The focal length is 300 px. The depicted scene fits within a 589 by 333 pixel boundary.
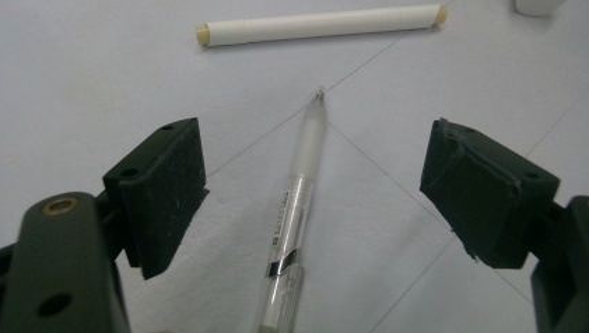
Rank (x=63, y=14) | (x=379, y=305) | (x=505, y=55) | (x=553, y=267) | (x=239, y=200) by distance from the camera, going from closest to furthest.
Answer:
(x=553, y=267) → (x=379, y=305) → (x=239, y=200) → (x=505, y=55) → (x=63, y=14)

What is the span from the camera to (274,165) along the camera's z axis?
0.144 m

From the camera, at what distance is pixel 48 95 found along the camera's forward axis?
164mm

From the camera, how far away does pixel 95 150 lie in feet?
0.486

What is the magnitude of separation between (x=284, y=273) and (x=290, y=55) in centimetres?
12.1

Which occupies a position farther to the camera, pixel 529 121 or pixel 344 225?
pixel 529 121

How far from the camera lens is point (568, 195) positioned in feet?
0.442

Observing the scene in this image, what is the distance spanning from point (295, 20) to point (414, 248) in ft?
0.450

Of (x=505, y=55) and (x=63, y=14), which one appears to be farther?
(x=63, y=14)

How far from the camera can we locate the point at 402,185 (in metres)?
0.138

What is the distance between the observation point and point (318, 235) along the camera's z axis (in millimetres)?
129

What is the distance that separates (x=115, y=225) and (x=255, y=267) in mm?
63

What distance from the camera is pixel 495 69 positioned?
0.557 feet

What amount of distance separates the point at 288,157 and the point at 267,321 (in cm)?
7.1

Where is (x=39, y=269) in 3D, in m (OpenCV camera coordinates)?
(-0.044, 0.018, 0.053)

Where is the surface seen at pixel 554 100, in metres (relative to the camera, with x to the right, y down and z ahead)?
(0.138, -0.035, 0.160)

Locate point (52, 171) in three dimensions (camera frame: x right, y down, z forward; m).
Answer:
(-0.115, 0.002, 0.143)

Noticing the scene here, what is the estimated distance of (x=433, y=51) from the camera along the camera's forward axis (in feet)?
0.579

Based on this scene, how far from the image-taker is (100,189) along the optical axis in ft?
0.450

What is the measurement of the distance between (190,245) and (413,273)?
92mm

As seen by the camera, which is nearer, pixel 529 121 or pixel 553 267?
pixel 553 267

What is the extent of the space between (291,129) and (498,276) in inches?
4.28

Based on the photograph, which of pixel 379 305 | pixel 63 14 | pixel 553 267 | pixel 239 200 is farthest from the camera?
pixel 63 14
